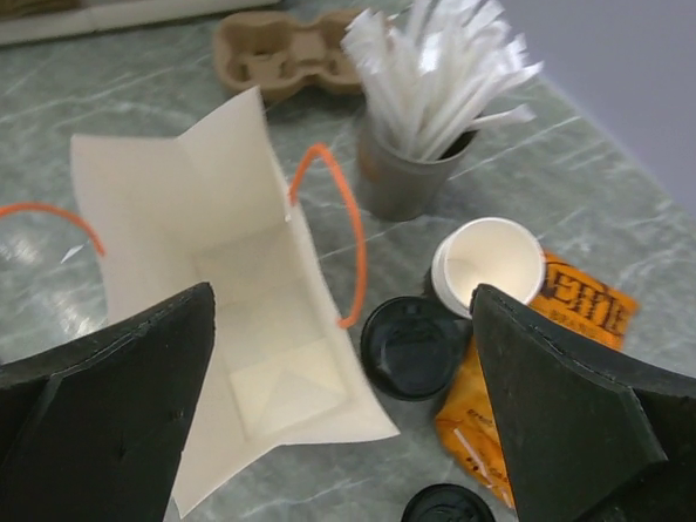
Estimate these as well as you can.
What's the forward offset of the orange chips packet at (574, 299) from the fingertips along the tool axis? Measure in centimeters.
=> around 19.3 centimeters
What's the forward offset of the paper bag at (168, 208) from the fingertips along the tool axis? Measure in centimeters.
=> around 15.2 centimeters
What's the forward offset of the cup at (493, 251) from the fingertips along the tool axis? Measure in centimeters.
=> around 18.1 centimeters
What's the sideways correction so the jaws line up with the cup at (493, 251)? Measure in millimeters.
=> 126 millimeters to the right
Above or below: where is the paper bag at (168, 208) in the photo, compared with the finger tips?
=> above
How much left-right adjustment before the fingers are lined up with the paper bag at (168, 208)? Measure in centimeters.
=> 13.8 centimeters to the left
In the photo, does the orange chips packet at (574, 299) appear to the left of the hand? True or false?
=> false
